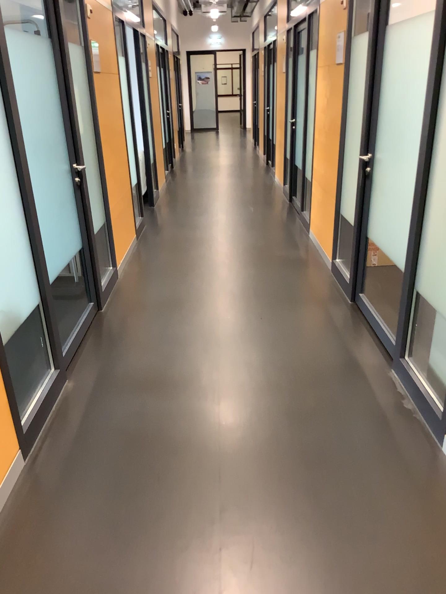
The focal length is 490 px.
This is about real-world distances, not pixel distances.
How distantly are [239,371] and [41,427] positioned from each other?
1055 mm

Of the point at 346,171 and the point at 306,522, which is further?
the point at 346,171

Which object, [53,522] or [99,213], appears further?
[99,213]

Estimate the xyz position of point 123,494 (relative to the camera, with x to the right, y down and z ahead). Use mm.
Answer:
(-387, 799, 1930)

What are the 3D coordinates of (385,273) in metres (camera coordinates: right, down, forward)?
(1.33, -0.14, 4.00)

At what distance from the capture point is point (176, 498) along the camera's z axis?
1.90 metres

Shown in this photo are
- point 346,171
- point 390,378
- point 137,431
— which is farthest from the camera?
point 346,171

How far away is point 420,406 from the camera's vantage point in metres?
2.32

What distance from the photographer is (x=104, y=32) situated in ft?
12.0

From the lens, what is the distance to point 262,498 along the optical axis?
6.20 feet

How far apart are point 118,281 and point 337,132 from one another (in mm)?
2089

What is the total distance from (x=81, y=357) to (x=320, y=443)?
152 centimetres

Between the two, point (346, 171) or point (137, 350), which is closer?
point (137, 350)

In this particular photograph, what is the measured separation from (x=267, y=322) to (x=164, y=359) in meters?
0.78

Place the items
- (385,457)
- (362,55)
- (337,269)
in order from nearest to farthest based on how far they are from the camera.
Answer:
(385,457), (362,55), (337,269)

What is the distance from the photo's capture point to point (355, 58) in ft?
11.2

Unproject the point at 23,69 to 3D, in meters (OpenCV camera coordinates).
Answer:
(-0.90, -1.00, 2.24)

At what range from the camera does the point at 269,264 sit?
432 centimetres

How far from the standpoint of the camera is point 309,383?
2621 mm

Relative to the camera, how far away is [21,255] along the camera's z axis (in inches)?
87.7

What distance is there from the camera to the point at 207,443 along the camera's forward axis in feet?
7.21

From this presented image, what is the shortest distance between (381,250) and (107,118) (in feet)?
8.29

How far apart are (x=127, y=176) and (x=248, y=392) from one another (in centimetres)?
293
